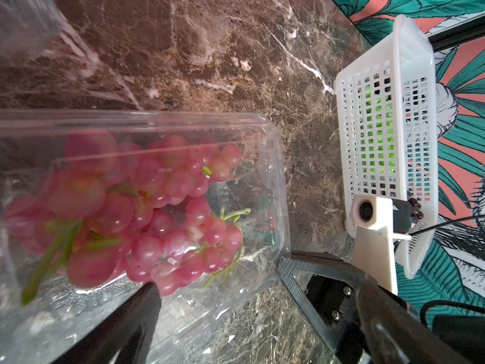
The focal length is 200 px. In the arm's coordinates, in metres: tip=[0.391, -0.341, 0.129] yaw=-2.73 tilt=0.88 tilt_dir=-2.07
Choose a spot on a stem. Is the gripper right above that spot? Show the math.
Stem: at (246, 211)
Going straight down, the gripper lands at: (169, 243)
Error right in the picture ≈ 0.080 m
Error up in the picture ≈ 0.019 m
Picture right, in the arm's axes = (cos(yaw), sin(yaw)) = (cos(-2.73), sin(-2.73)) = (-0.916, -0.400)
Picture up, in the arm's axes = (-sin(yaw), cos(yaw)) = (0.400, -0.916)
Move = error right * picture right + error up * picture up = 0.080 * (-0.916, -0.400) + 0.019 * (0.400, -0.916) = (-0.066, -0.049) m
Goal = tip + move = (0.391, -0.341) + (-0.066, -0.049) = (0.325, -0.390) m
Length of the move = sqrt((-0.066)^2 + (-0.049)^2) = 0.082 m
Lined up (within 0.02 m)? 0.082 >= 0.02, so no
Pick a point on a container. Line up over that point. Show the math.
Container: at (17, 140)
Going straight down, the gripper lands at: (169, 243)
Error right in the picture ≈ -0.086 m
Error up in the picture ≈ 0.071 m
Picture right, in the arm's axes = (cos(yaw), sin(yaw)) = (cos(-2.73), sin(-2.73)) = (-0.916, -0.400)
Picture up, in the arm's axes = (-sin(yaw), cos(yaw)) = (0.400, -0.916)
Move = error right * picture right + error up * picture up = -0.086 * (-0.916, -0.400) + 0.071 * (0.400, -0.916) = (0.107, -0.031) m
Goal = tip + move = (0.391, -0.341) + (0.107, -0.031) = (0.498, -0.372) m
Length of the move = sqrt(0.107^2 + (-0.031)^2) = 0.111 m
Lined up before the move (within 0.02 m)? 0.111 >= 0.02, so no
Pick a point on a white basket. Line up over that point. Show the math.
White basket: at (385, 85)
Going straight down, the gripper lands at: (169, 243)
Error right in the picture ≈ 0.247 m
Error up in the picture ≈ 0.168 m
Picture right, in the arm's axes = (cos(yaw), sin(yaw)) = (cos(-2.73), sin(-2.73)) = (-0.916, -0.400)
Picture up, in the arm's axes = (-sin(yaw), cos(yaw)) = (0.400, -0.916)
Move = error right * picture right + error up * picture up = 0.247 * (-0.916, -0.400) + 0.168 * (0.400, -0.916) = (-0.159, -0.253) m
Goal = tip + move = (0.391, -0.341) + (-0.159, -0.253) = (0.232, -0.594) m
Length of the move = sqrt((-0.159)^2 + (-0.253)^2) = 0.299 m
Lined up before the move (within 0.02 m)? 0.299 >= 0.02, so no
